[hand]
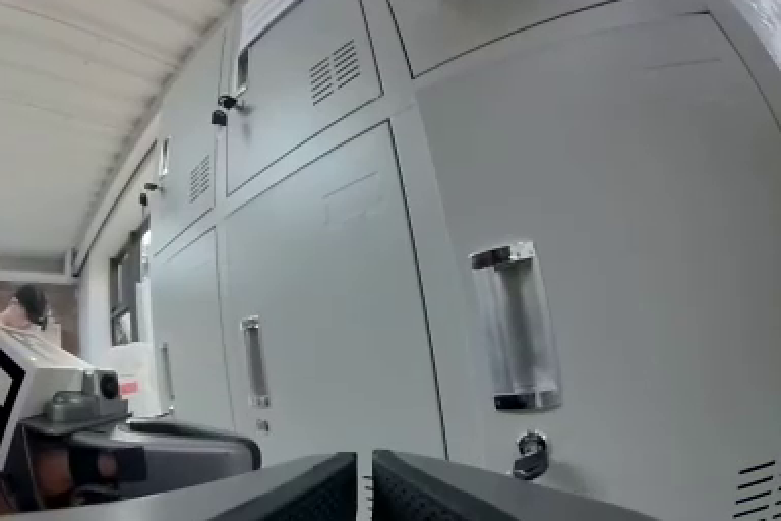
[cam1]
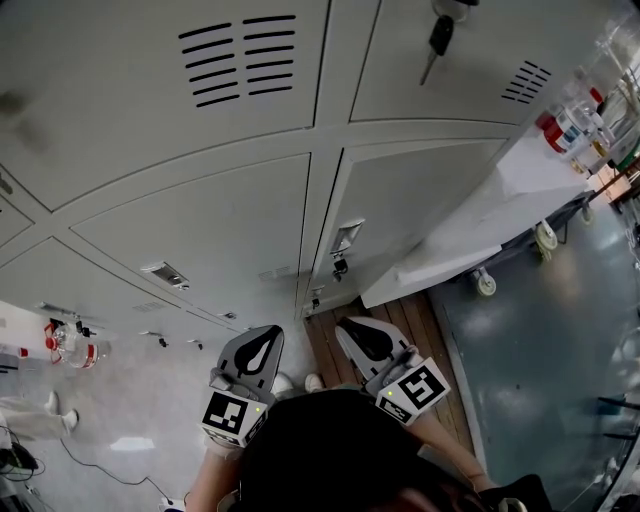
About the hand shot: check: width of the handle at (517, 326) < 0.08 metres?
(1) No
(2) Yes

(2) Yes

